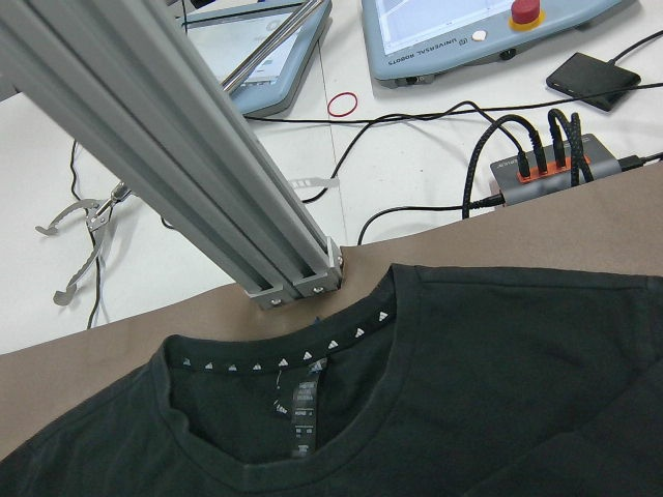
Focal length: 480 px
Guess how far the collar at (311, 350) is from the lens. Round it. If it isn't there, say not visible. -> 32 cm
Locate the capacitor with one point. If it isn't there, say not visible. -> not visible
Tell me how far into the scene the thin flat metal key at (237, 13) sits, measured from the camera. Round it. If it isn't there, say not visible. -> not visible
